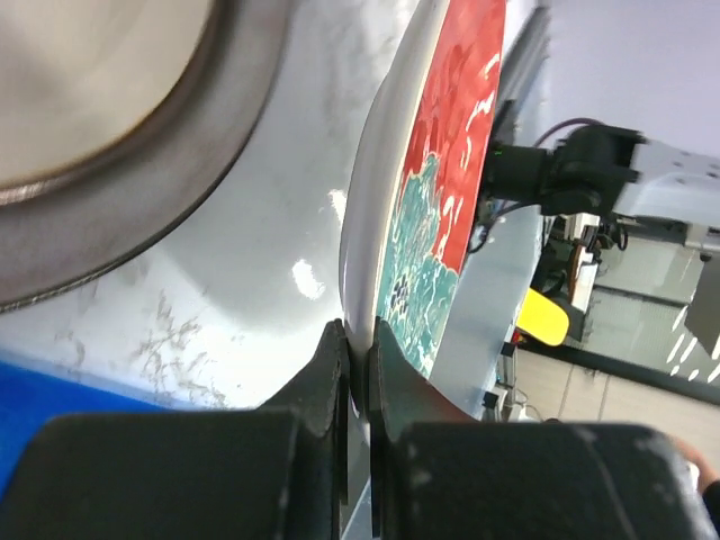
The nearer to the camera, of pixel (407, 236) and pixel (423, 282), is pixel (407, 236).
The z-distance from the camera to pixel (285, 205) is twenty-three centimetres.
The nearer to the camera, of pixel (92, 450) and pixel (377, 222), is pixel (92, 450).
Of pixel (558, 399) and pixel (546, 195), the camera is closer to pixel (546, 195).
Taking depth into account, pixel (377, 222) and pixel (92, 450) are eight centimetres apart.
